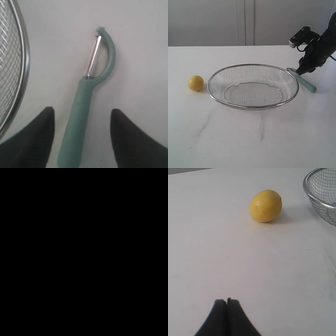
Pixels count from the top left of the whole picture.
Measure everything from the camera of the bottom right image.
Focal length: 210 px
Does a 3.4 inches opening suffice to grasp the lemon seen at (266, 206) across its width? Yes
